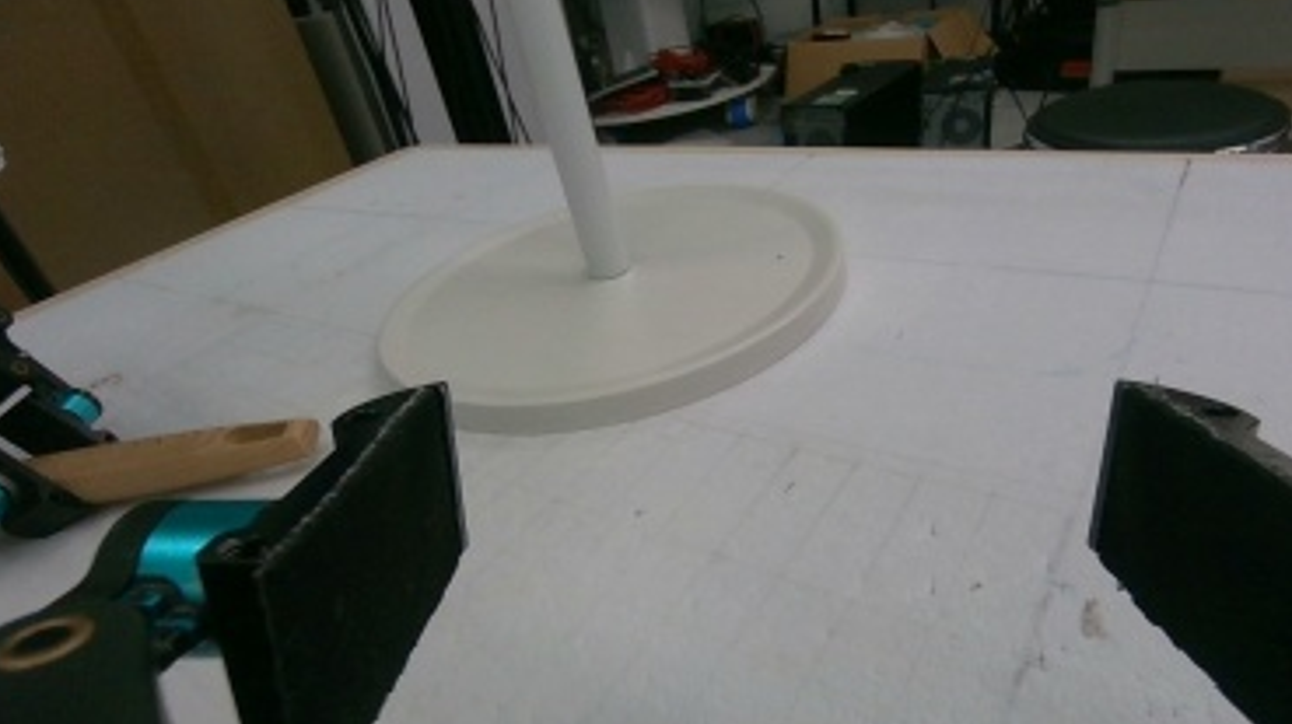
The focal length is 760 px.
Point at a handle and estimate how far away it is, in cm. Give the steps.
Position in the image: (183, 459)
Opposite edges: (53, 483), (316, 439)
Span in the image = √((316 - 53)² + (483 - 439)²) = 267 px
Actual span ≈ 9.0 cm
Distance from the camera = focal length · actual span / span in the image = 760 · 9.0 / 267 = 25.6 cm
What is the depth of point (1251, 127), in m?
0.939
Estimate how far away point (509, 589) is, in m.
0.203
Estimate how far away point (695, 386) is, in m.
0.259
